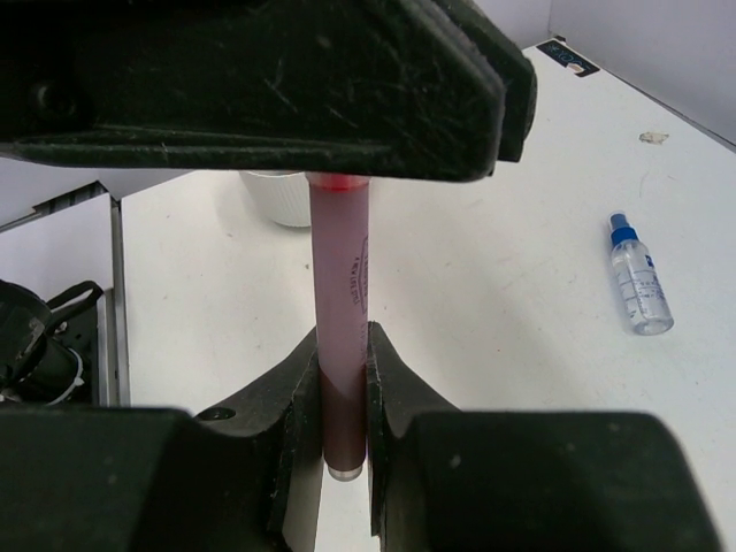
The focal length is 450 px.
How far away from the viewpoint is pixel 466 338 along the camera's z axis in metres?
0.419

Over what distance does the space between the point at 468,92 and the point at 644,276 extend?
412 mm

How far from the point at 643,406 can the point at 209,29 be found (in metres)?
0.405

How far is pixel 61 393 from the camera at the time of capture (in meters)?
0.427

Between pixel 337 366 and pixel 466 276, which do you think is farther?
pixel 466 276

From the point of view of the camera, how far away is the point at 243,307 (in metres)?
0.483

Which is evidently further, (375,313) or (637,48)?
(637,48)

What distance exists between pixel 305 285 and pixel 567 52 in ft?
1.779

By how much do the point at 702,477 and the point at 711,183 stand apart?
321mm

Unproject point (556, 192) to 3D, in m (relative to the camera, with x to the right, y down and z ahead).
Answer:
(0.213, -0.102, 0.509)

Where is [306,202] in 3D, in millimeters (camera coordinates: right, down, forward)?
(-66, -86, 485)

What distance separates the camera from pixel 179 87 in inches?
2.69

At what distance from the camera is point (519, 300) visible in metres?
0.434

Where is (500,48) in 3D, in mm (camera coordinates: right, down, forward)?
(20, -35, 67)

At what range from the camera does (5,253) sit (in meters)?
0.596

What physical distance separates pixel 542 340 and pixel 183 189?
1.648ft

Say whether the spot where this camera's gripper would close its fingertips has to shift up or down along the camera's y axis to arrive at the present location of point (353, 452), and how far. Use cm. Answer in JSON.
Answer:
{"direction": "down", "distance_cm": 2.8}

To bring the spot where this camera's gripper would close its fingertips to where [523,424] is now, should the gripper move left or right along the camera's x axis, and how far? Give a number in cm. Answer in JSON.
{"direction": "right", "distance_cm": 1.8}

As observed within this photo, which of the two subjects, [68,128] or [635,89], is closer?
[68,128]

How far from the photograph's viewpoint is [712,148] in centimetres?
51.0

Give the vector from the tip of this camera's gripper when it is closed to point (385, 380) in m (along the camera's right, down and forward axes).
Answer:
(0.010, 0.004, -0.054)

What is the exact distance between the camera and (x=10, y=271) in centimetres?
57.1

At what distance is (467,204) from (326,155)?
0.477 m

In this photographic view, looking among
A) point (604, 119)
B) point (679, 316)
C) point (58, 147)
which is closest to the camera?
point (58, 147)

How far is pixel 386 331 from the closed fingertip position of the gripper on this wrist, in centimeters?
29.1

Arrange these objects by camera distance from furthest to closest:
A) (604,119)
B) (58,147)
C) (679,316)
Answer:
1. (604,119)
2. (679,316)
3. (58,147)

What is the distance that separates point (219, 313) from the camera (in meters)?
0.483
